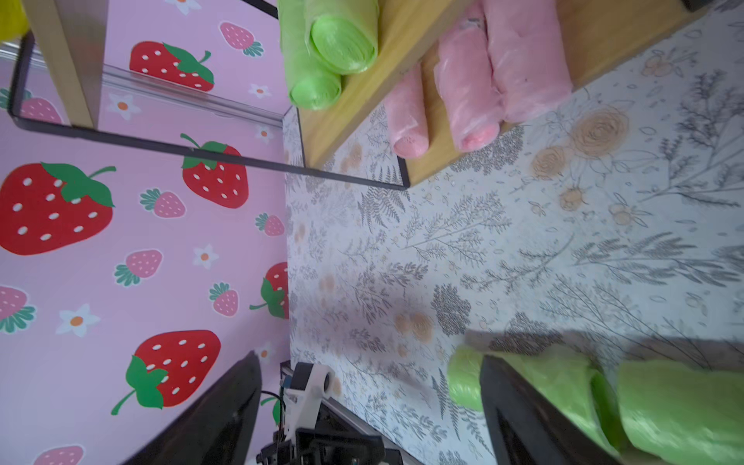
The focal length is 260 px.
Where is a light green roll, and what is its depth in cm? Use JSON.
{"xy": [342, 21], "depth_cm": 16.2}
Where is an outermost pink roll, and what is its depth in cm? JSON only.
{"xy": [525, 42], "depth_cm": 22.3}
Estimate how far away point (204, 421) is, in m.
0.068
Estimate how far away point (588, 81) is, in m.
0.231
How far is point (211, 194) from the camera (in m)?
0.737
